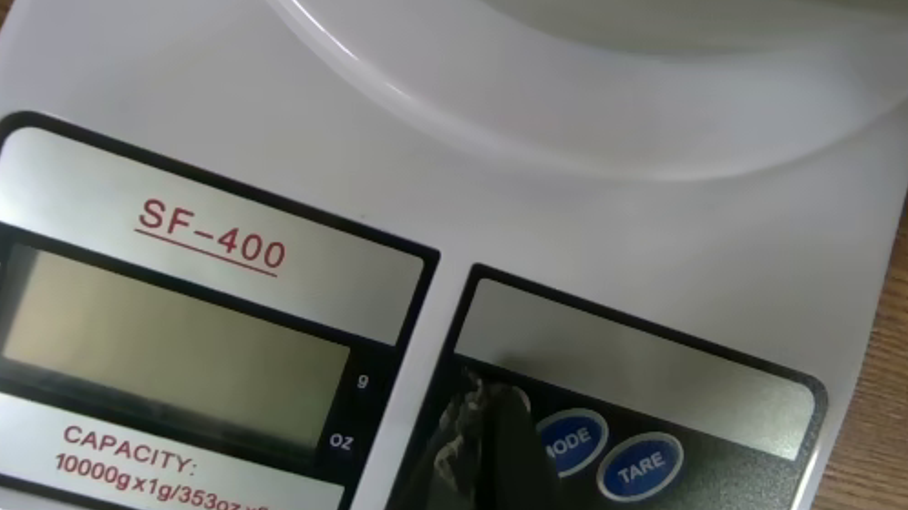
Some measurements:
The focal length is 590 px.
For someone looking through this camera's viewfinder, is the blue TARE button at column 639, row 469 on their right or left?
Right

Measuring horizontal pixel position from the image's left edge, is the grey display farther from that edge than the blue TARE button at column 639, row 469?
No

If a pan meant to centre the grey display went the right way but far too far, which edge of the view would the grey display drift toward, right or left?
Right

